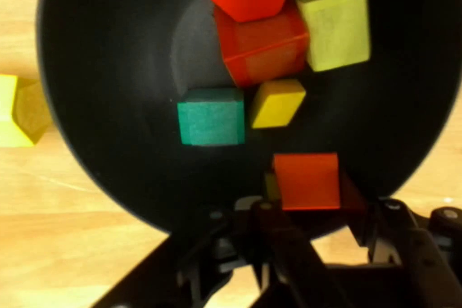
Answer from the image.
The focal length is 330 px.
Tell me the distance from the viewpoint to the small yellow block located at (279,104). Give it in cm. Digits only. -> 17.2
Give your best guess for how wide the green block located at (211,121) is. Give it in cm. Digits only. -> 3.3
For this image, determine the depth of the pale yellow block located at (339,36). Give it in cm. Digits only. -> 14.6
